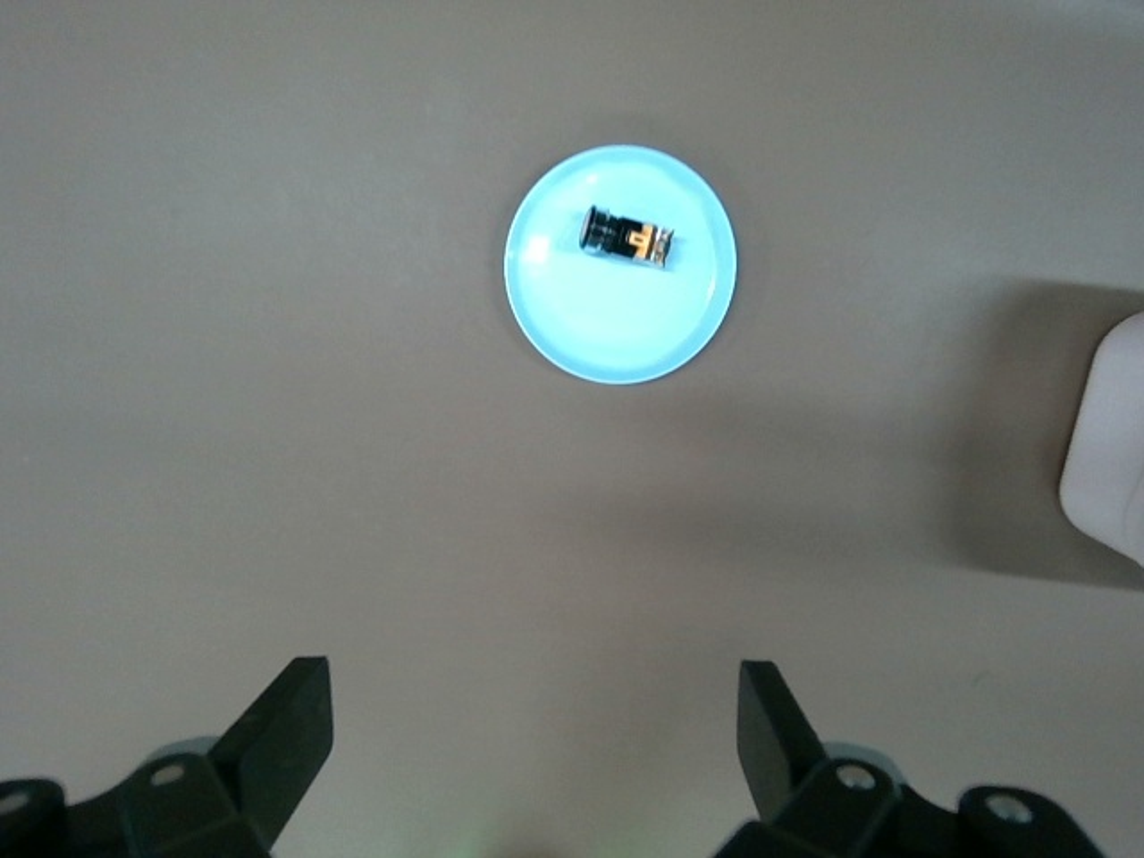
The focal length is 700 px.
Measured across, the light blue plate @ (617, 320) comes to 18.6 cm.
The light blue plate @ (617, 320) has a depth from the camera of 57.3 cm.
